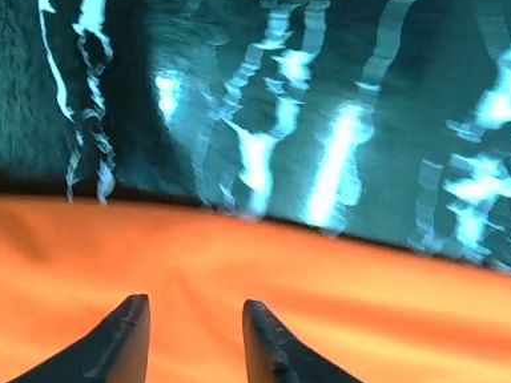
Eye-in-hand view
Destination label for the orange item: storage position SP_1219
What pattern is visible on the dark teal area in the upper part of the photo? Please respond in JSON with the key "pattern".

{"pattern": "wavy, bright, pale streaks"}

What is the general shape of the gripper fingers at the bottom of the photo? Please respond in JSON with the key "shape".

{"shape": "tapered, narrowing towards the tips"}

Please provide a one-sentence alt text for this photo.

Two gripper fingers are positioned over an orange material that lies beside a dark teal surface.

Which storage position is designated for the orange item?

Storage position SP_1219

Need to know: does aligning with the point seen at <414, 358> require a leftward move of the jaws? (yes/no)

No

